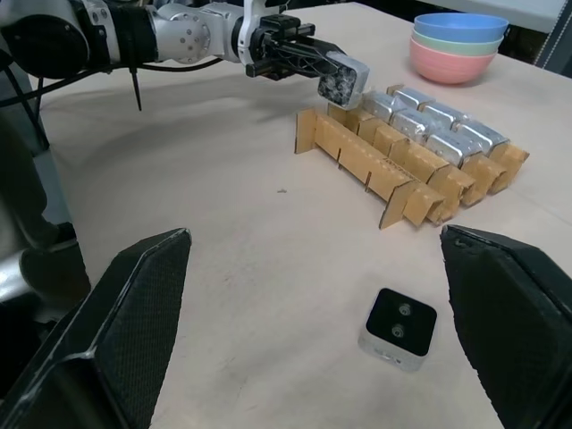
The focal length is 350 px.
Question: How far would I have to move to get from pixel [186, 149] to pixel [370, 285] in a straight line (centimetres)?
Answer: ~24.7 centimetres

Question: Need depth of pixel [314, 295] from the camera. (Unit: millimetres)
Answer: ~262 millimetres

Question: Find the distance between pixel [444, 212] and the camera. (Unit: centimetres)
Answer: ~32.1 centimetres

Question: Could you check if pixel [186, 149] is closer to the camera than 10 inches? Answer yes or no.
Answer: no

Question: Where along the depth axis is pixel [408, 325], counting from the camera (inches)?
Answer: ~8.9 inches

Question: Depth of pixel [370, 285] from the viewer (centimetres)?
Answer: ~27.0 centimetres

